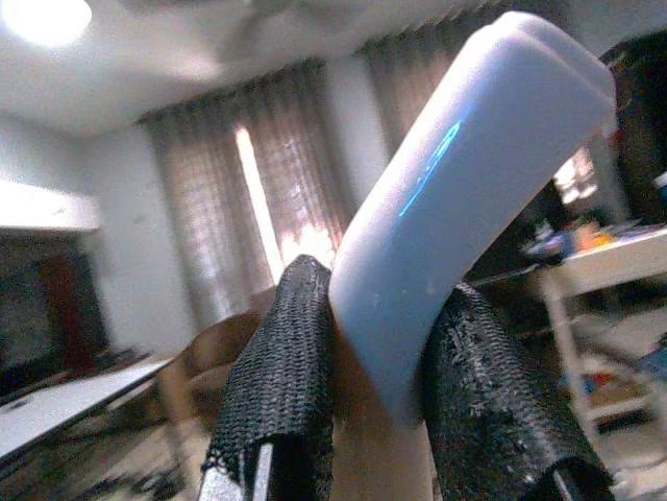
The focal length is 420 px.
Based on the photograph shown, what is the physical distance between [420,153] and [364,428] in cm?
4.9

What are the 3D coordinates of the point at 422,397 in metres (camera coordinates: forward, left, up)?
(0.072, -0.015, -0.026)

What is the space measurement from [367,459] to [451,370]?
2.5 centimetres

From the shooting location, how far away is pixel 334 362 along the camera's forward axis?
0.226 feet

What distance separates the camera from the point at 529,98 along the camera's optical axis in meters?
0.070

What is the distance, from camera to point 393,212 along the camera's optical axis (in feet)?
0.245

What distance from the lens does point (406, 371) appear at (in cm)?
7.2

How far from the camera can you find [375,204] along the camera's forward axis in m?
0.081

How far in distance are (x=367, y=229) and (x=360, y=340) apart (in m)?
0.021

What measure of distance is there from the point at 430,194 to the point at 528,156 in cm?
1.9

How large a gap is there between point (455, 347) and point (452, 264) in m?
0.015

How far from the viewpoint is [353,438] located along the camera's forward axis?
7.4cm

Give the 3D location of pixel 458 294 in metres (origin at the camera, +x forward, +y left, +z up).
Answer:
(0.075, -0.022, -0.009)

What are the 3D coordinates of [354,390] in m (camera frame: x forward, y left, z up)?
(0.070, -0.004, -0.024)

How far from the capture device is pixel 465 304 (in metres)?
0.072

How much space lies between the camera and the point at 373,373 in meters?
0.070

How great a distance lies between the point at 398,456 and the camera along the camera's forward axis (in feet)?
0.249
